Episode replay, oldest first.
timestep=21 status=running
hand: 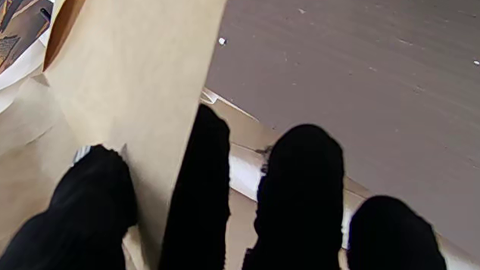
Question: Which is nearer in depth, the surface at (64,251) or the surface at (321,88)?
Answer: The surface at (64,251) is the nearer one.

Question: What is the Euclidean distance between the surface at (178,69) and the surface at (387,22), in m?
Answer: The distance is about 0.228 metres.

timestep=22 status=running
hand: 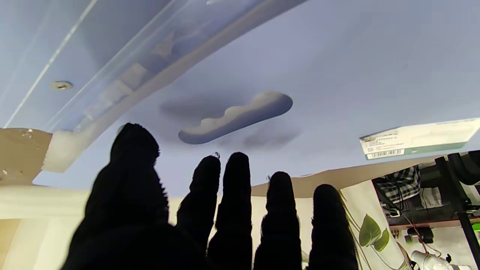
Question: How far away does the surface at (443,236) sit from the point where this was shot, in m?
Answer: The depth is 1.876 metres.

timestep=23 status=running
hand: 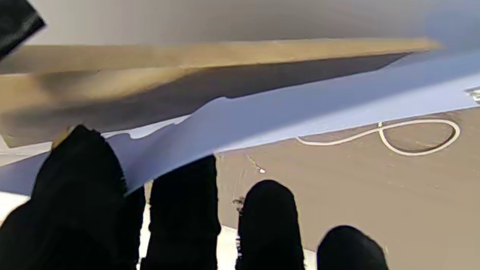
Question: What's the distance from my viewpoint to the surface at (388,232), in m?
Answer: The camera is 0.422 metres from the surface at (388,232).

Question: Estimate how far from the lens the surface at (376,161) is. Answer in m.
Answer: The camera is 0.332 metres from the surface at (376,161).

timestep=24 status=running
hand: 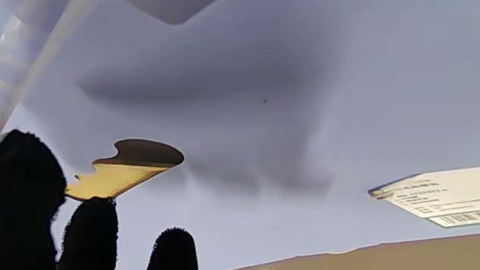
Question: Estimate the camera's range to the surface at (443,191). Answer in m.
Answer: Depth: 0.197 metres.

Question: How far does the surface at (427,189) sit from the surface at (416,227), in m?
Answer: About 0.047 metres apart.

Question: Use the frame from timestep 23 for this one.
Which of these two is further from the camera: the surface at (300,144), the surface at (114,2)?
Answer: The surface at (300,144) is deeper.

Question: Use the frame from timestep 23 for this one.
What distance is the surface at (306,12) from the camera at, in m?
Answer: 0.236 metres.

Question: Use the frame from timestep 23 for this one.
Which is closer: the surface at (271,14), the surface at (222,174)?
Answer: The surface at (271,14) is the nearer one.

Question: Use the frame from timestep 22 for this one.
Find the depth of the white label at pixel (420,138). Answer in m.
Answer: The white label at pixel (420,138) sits about 0.181 metres away.

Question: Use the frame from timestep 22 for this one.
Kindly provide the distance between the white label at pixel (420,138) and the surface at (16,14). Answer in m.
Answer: Somewhere around 0.292 metres.

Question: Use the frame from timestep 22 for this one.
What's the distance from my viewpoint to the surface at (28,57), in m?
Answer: 0.119 metres or so.

